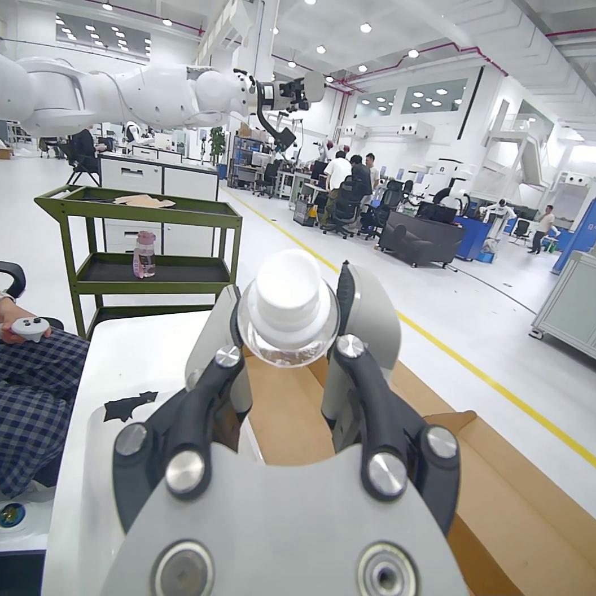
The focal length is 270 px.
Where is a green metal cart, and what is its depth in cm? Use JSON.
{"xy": [105, 274], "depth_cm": 117.7}
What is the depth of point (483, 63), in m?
4.330
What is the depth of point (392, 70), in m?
5.653
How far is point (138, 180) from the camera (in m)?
1.646
